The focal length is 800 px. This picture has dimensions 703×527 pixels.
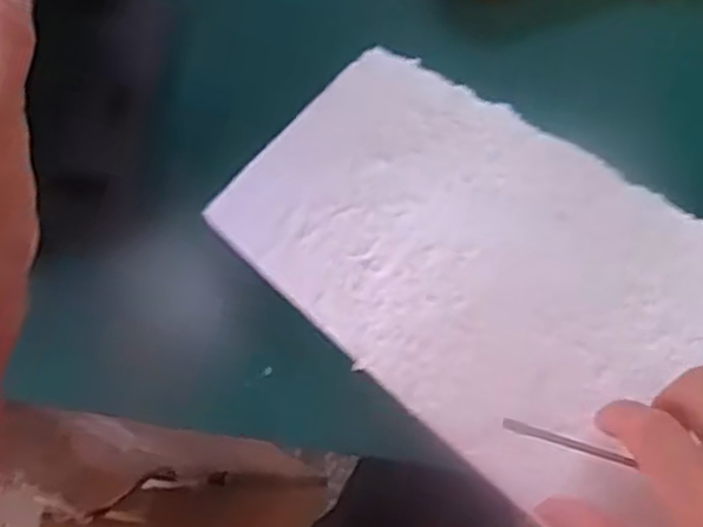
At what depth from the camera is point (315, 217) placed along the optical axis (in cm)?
37.2

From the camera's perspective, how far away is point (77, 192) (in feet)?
1.264

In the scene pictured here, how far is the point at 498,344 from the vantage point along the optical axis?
0.350 metres

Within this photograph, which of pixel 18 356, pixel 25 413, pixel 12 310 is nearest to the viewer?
pixel 12 310

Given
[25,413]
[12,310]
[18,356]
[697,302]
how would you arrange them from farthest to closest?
[25,413]
[18,356]
[697,302]
[12,310]

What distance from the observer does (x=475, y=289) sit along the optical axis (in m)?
0.355

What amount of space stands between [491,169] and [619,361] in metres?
0.103

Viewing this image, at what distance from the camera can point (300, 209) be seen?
14.74 inches

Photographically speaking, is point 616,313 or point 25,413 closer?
point 616,313

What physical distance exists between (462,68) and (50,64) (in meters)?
0.190

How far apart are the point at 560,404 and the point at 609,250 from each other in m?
0.071

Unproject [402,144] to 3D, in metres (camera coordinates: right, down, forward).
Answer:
(0.024, -0.055, 0.372)

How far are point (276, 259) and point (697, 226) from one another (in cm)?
18.9

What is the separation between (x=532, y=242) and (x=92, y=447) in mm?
338

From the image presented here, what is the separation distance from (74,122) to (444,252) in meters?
0.174

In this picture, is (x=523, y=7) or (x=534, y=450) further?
(x=523, y=7)

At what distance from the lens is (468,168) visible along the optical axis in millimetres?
364

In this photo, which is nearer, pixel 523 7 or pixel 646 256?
pixel 646 256

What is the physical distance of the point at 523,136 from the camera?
0.365 metres

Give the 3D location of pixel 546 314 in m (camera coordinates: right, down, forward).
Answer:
(0.086, 0.023, 0.349)

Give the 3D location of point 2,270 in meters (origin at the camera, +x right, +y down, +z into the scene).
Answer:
(-0.100, 0.001, 0.256)

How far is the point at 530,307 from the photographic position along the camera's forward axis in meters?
0.351

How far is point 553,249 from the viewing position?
0.352 meters
